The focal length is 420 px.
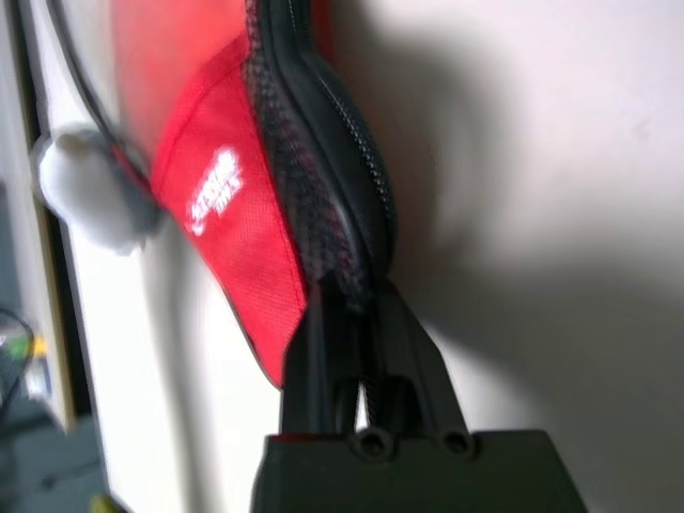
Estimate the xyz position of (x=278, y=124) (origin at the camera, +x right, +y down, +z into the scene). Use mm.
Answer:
(-18, -41, 130)

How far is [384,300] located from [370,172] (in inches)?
1.43

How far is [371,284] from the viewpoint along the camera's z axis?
0.115m

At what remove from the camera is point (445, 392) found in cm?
8.6

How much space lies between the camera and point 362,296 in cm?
11.5

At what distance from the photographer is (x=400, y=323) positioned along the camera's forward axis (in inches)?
4.09

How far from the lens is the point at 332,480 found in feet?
0.197

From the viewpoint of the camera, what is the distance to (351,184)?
11.6 centimetres

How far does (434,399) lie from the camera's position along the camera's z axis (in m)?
0.085

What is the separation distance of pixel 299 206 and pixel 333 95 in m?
0.035

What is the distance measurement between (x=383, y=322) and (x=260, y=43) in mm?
90

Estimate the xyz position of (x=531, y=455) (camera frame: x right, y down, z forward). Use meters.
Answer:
(0.030, 0.031, 0.064)

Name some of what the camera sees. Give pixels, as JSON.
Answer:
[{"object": "white logo", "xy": [212, 192]}, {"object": "white pom-pom", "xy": [91, 187]}]

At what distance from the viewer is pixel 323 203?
12.2 cm

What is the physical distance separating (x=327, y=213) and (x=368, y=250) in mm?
17
